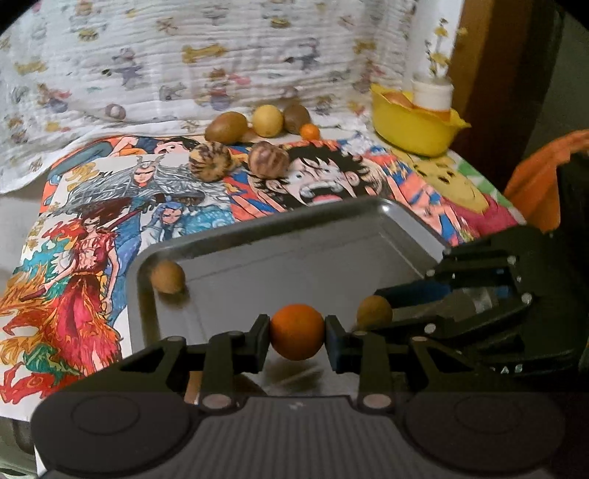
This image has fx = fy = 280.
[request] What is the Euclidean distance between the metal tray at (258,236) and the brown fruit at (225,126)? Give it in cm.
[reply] 22.4
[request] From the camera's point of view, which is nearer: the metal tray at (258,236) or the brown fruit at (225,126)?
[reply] metal tray
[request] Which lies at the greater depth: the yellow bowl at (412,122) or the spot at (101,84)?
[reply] yellow bowl at (412,122)
